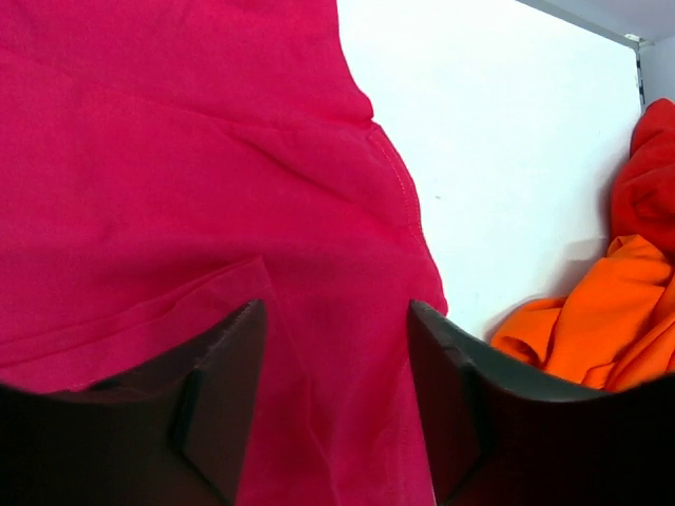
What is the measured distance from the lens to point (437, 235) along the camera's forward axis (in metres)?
0.27

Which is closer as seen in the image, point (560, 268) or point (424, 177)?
point (424, 177)

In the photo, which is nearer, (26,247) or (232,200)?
(26,247)

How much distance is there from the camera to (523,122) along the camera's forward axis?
1.046 ft

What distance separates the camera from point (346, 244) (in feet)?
0.75

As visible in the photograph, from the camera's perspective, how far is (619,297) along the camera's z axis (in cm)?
28.8

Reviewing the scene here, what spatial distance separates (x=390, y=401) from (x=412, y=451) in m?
0.03

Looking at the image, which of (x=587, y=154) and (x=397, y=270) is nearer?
(x=397, y=270)

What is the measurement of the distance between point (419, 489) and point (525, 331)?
12.0cm

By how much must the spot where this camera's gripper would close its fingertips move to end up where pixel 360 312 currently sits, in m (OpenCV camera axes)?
(0.014, 0.013, 0.081)

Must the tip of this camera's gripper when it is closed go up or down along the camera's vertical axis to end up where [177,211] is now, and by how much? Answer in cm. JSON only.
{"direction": "up", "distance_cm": 3.9}

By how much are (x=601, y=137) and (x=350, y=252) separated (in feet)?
0.94

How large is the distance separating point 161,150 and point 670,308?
0.34m

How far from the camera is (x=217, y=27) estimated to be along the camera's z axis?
0.679ft

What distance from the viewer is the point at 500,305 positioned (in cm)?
29.0

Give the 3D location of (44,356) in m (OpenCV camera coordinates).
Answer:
(-0.115, 0.042, 0.164)

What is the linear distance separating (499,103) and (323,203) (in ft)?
0.57

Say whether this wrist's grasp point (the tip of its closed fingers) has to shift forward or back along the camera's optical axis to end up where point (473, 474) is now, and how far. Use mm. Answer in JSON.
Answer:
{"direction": "back", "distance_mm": 74}

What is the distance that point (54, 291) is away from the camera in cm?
16.6

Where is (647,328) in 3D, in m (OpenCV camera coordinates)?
(0.216, 0.053, 0.283)

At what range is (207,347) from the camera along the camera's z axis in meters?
0.10

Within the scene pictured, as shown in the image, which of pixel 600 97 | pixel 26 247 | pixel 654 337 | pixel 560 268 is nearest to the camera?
pixel 26 247

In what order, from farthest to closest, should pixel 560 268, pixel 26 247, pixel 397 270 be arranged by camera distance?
pixel 560 268 → pixel 397 270 → pixel 26 247

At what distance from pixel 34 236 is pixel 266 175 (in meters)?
0.10

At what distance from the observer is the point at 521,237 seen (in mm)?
306

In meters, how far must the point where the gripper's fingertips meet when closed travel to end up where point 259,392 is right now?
0.08

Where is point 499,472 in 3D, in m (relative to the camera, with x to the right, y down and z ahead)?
(0.026, 0.034, 0.064)
